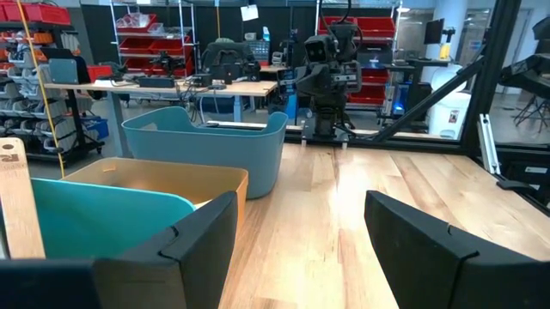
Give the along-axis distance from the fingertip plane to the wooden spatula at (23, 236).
3.4 inches
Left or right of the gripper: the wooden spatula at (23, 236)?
left
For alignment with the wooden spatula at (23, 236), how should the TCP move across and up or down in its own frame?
left: 8.3 inches; down: 3.0 inches
